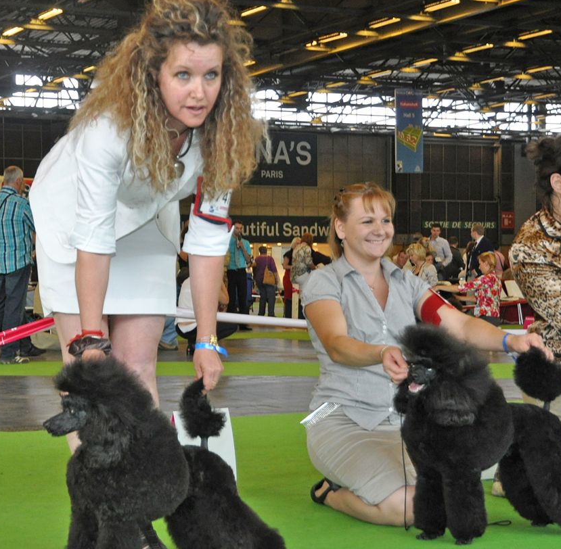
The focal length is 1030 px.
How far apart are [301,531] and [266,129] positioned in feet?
4.22

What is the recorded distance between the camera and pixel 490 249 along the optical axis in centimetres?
1586

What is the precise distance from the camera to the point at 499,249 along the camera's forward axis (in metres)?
36.6

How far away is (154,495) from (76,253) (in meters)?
0.61

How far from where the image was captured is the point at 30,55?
85.6ft

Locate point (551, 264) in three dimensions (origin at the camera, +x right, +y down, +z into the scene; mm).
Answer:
(931, -36, 3534)

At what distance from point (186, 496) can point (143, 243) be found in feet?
2.23

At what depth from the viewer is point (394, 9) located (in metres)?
19.5

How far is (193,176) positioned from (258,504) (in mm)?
1472

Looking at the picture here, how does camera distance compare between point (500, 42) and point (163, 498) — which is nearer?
point (163, 498)

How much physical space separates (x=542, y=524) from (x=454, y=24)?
2178 cm

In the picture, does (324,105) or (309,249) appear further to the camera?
(324,105)

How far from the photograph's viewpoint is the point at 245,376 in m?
8.54

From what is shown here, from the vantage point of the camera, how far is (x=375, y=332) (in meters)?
3.43

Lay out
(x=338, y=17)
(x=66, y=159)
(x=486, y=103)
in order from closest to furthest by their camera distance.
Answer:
1. (x=66, y=159)
2. (x=338, y=17)
3. (x=486, y=103)

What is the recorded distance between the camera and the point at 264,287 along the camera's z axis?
17.9m

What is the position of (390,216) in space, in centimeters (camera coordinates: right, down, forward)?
(37, -20, 346)

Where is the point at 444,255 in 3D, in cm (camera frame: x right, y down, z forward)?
(300, -34, 1873)

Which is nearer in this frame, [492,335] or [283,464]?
[492,335]

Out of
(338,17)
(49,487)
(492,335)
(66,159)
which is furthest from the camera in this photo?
(338,17)

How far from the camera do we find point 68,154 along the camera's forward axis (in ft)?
8.54

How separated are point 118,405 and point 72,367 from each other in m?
0.13

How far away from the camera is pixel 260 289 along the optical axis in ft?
58.7
